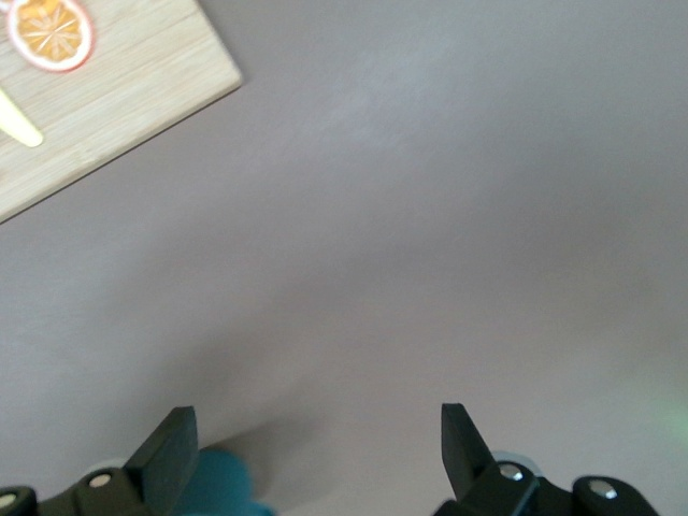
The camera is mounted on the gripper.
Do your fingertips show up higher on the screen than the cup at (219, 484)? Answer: Yes.
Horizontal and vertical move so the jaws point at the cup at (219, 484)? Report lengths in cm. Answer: Just 9.5 cm to the left and 15.1 cm down.
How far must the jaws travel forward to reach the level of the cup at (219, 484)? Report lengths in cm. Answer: That'd be 17.0 cm.
